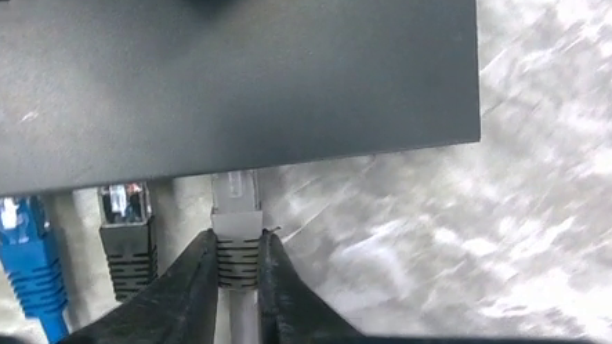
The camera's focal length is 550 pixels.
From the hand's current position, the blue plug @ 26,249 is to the left.
